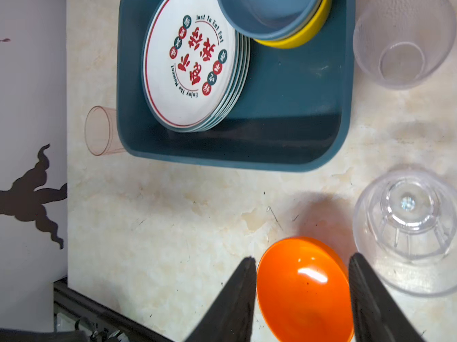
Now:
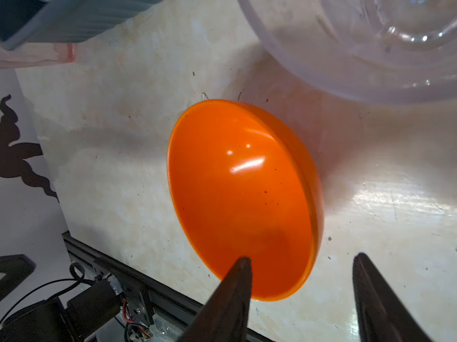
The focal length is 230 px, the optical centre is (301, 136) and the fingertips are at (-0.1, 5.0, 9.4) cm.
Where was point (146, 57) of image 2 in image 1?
[225, 170]
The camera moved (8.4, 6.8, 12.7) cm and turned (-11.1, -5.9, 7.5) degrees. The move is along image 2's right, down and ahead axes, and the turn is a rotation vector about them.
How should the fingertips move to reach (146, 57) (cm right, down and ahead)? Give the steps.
Match in image 1: (225, 170)
Lens distortion: small
Without the rotation = (225, 170) rotated by (11.1, 5.9, -7.5) degrees = (253, 133)
Parallax in x = 253 - 146 = 107 px
Pixels from centre = 253 - 301 = -48 px
Depth = (focal length × move right - pixels from centre × move ahead) / parallax = (230 × 8.4 - (-48) × 12.7) / 107 = (1932 - (-609.6)) / 107 = 2541.6 / 107 = 23.8 cm
Right of the camera ≈ -16.0 cm
Down from the camera ≈ -7.6 cm
From the fingertips = (right, down, depth) - fingertips = (-16.0, -7.6, 23.8) - (-0.1, 5.0, 9.4) = (-15.9, -12.6, 14.4) cm
Between the fingers? no
